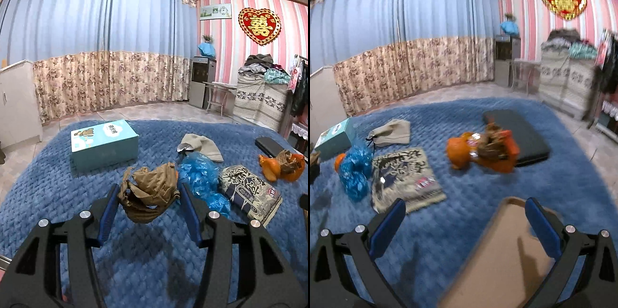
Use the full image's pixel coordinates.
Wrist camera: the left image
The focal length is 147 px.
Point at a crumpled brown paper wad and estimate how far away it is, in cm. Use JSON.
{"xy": [151, 187], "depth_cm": 10.3}
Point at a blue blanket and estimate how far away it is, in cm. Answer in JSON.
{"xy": [54, 189], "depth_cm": 17.9}
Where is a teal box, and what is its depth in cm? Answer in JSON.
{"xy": [104, 142], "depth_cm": 21.6}
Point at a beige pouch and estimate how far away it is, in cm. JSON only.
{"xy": [201, 144], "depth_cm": 26.3}
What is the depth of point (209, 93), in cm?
242.5
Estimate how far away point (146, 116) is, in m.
2.034
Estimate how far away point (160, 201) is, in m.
0.100
